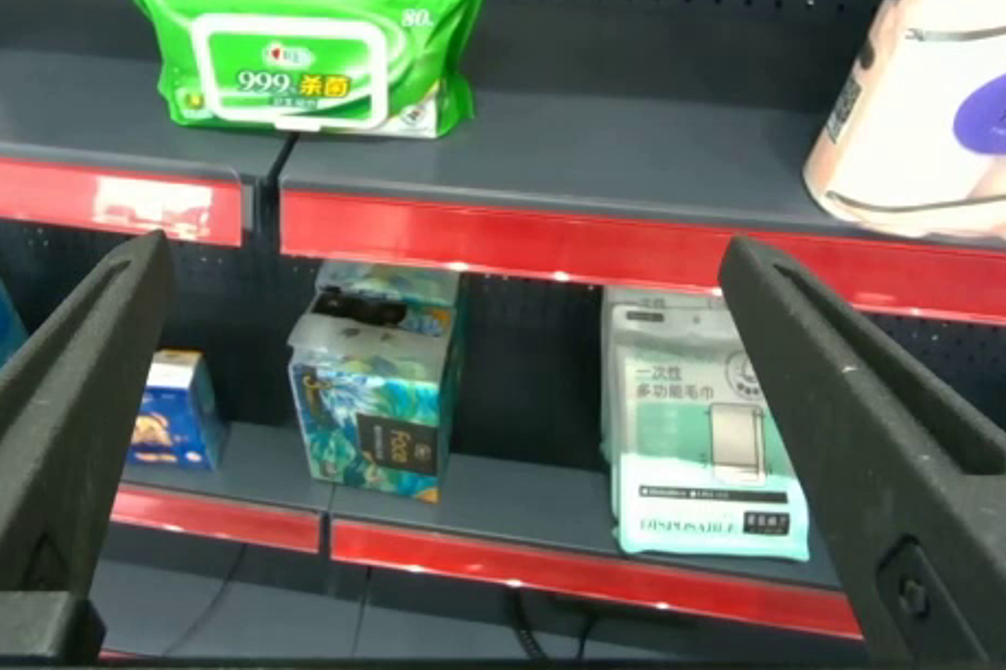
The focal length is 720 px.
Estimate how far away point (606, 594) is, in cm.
68.6
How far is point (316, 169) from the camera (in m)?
0.440
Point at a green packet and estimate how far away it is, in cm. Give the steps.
Pixel: (313, 33)
Endpoints: (155, 30), (463, 45)
Apparent size = √((463 - 155)² + (45 - 30)²) = 308 px
True size ≈ 18.4 cm
Distance from the camera = focal length · true size / apparent size = 720 · 18.4 / 308 = 43.0 cm
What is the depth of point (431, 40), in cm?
41.7
